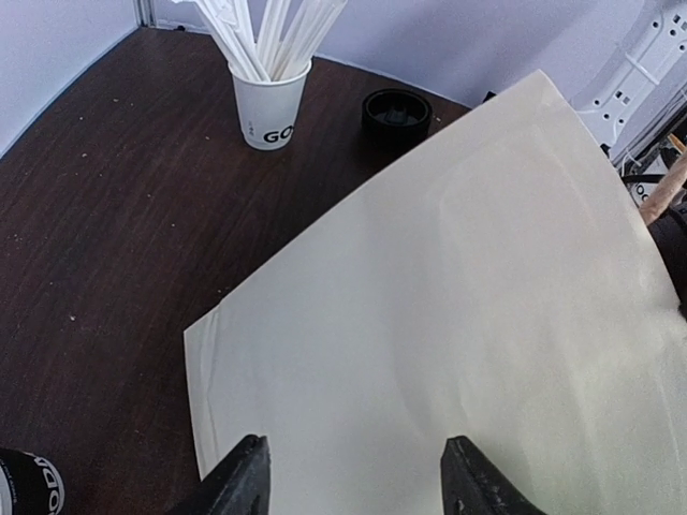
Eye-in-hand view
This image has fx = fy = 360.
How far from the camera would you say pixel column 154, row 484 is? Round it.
24 centimeters
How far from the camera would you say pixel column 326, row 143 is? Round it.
44 centimeters
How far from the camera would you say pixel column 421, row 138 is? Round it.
44 centimeters
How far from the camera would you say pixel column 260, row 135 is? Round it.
39 centimeters
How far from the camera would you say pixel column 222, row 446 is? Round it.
23 centimeters
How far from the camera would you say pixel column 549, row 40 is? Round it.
44 centimeters
